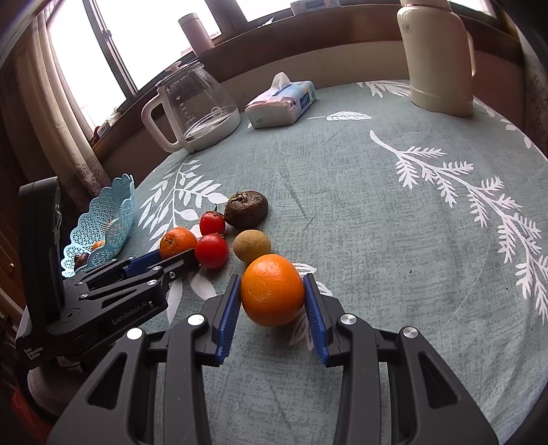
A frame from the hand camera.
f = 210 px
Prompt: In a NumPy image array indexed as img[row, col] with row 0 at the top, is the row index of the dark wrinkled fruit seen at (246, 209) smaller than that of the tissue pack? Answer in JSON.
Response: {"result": "no"}

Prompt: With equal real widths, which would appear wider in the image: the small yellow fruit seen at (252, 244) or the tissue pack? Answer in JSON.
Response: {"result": "the small yellow fruit"}

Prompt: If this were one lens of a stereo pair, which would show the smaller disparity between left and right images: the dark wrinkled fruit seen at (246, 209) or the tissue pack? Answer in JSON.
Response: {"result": "the tissue pack"}

